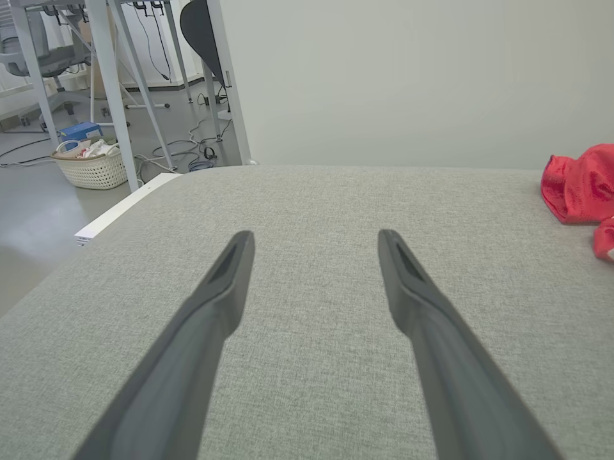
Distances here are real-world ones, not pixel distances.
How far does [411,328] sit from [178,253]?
285 mm

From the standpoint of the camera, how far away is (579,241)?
0.889 ft

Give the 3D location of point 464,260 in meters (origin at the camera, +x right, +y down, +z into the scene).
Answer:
(0.133, 0.026, 0.264)

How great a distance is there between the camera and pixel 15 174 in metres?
1.62

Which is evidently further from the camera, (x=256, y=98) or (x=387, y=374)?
(x=256, y=98)

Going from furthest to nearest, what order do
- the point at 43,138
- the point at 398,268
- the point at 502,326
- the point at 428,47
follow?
the point at 43,138 > the point at 428,47 > the point at 502,326 > the point at 398,268

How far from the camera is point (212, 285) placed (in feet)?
0.27

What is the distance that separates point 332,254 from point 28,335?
271mm

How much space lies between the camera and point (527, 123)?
559mm

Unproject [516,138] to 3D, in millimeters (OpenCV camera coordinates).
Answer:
(396, -174, 579)

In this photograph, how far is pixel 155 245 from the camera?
0.33 meters

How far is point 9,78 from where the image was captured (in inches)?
91.50

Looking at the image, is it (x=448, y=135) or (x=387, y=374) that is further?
(x=448, y=135)

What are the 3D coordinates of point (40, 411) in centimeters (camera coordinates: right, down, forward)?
(-18.2, 12.4, 20.3)

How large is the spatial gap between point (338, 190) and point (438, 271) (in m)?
0.17

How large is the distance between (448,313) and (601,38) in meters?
0.65

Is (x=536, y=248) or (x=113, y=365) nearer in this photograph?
(x=113, y=365)

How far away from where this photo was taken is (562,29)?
0.46 metres

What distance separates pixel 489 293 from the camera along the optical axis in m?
0.23

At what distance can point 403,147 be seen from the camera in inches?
25.85

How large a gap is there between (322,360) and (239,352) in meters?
0.06

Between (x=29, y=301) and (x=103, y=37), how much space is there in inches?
36.06

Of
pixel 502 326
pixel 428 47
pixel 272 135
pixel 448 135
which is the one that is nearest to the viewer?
pixel 502 326
